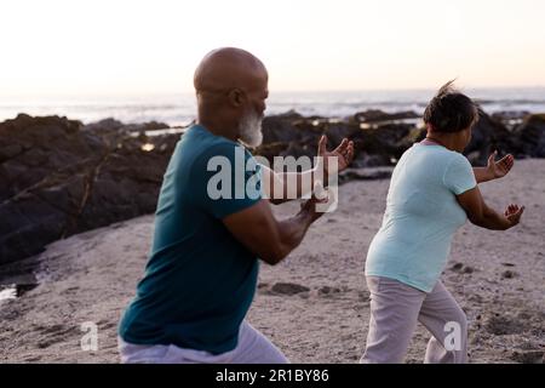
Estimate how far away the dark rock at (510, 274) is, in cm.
807.0
